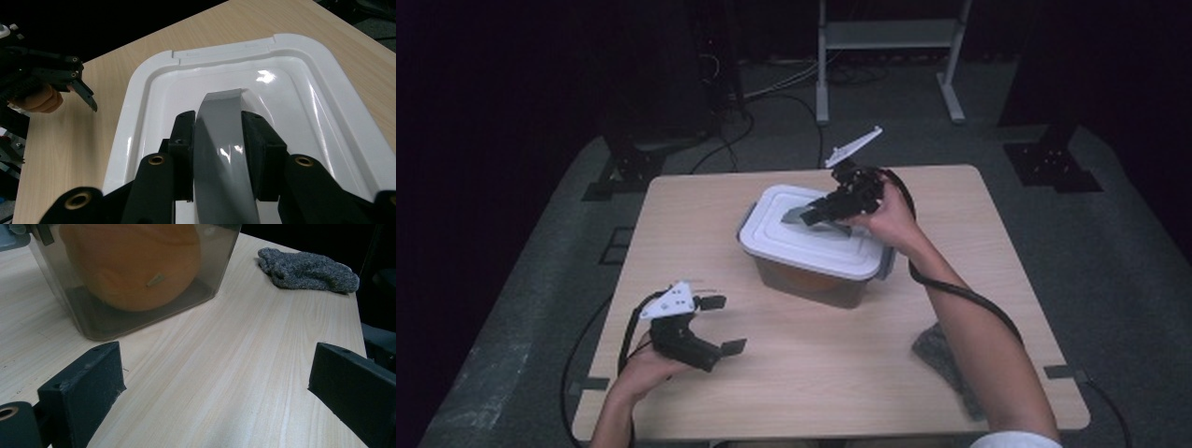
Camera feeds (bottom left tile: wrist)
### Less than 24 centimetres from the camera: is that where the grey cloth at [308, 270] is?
No.

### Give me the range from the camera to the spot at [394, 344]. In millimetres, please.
About 1244 millimetres.

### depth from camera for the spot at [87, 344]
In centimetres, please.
About 20.7 centimetres.

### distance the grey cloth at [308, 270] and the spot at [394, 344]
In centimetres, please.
About 134.2 centimetres.

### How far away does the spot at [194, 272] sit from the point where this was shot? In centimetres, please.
About 22.6 centimetres.

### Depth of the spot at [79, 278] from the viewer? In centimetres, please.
About 15.5 centimetres.

